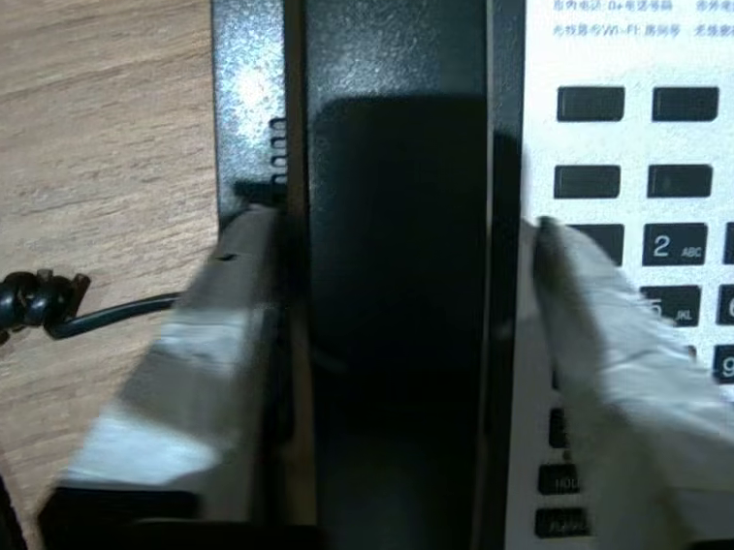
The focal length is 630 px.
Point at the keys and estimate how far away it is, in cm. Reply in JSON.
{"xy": [676, 245], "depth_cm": 15.0}
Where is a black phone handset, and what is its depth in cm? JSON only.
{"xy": [397, 51], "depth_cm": 11.4}
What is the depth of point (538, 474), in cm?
15.8
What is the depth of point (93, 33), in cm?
19.2
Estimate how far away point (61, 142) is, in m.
0.193
